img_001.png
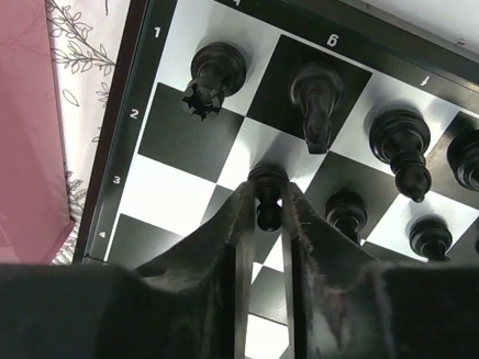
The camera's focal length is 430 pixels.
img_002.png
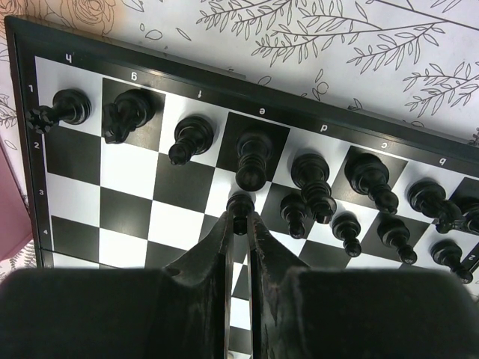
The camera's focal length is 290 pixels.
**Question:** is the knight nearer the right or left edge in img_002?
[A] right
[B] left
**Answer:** B

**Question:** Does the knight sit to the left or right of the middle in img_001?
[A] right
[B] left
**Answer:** A

